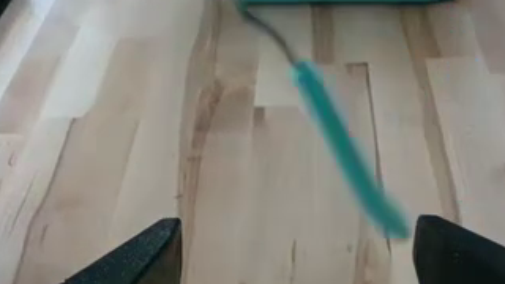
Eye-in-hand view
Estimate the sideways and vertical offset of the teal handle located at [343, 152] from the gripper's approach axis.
Move 48 millimetres right and 61 millimetres down.
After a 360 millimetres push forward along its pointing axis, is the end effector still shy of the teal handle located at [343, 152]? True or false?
false
